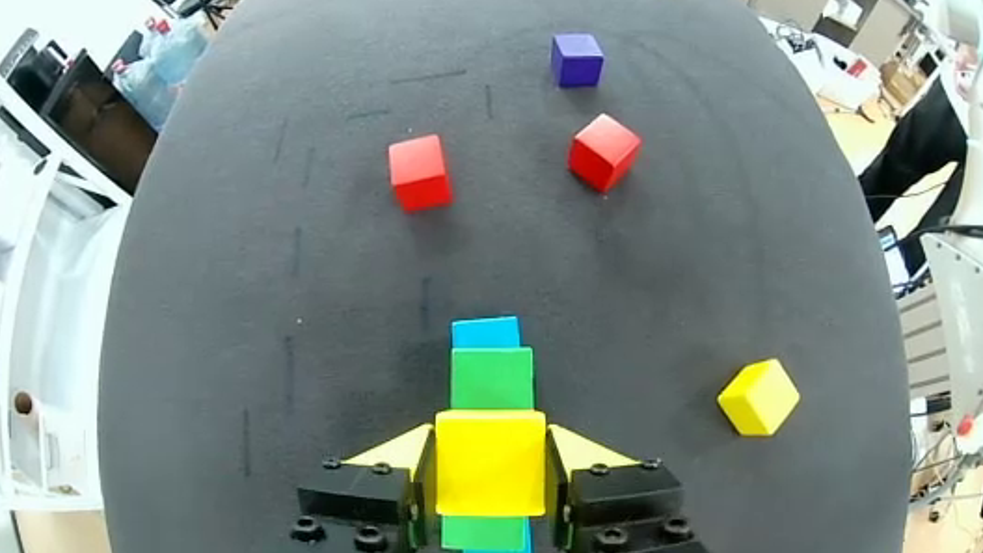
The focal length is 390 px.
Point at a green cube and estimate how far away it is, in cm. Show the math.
Pixel: (490, 377)
Opposite edges: (451, 377), (533, 377)
Size in pixels = 533 - 451 = 82 px
True size ≈ 3.0 cm
Distance from the camera = focal length * true size / size in pixels = 390 * 3.0 / 82 = 14.3 cm
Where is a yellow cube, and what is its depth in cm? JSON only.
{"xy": [758, 399], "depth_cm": 15.8}
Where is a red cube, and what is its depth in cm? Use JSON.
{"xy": [605, 148], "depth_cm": 20.9}
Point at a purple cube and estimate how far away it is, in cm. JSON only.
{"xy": [576, 58], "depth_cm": 23.7}
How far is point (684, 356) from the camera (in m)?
0.198
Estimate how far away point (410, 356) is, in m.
0.204
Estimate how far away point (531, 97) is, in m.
0.261
